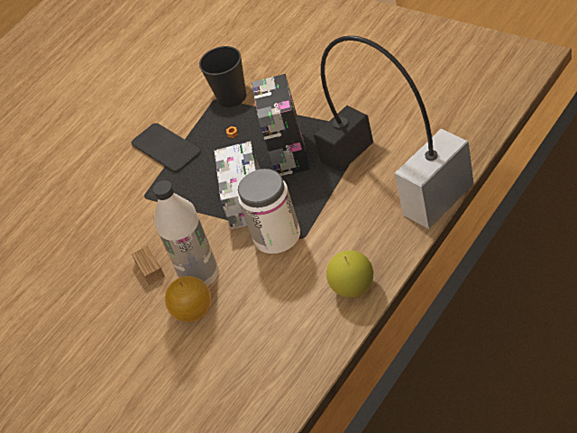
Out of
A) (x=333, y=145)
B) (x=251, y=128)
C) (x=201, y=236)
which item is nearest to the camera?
(x=201, y=236)

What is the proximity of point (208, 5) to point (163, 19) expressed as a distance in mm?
102

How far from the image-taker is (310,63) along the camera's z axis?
217.0cm

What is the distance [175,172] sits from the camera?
6.698 ft

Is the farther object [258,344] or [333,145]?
[333,145]

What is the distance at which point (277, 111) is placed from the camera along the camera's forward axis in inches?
73.60

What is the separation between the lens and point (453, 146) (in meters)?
1.79

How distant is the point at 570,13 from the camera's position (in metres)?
3.29

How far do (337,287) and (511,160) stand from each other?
53.08 inches

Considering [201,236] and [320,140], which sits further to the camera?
[320,140]

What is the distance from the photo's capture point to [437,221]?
1.83 meters

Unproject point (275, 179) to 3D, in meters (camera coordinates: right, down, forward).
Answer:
(-0.021, -0.059, 1.786)

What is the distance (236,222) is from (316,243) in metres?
0.15

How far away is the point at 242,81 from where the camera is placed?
2.11 metres

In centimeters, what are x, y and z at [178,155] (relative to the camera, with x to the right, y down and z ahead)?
(-20.5, -11.4, 205.8)

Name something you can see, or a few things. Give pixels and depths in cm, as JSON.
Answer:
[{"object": "phone", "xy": [166, 147], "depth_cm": 208.1}, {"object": "block", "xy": [148, 265], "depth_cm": 186.7}]

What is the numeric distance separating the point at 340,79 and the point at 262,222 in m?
0.45

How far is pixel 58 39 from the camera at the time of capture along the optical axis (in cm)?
240.5
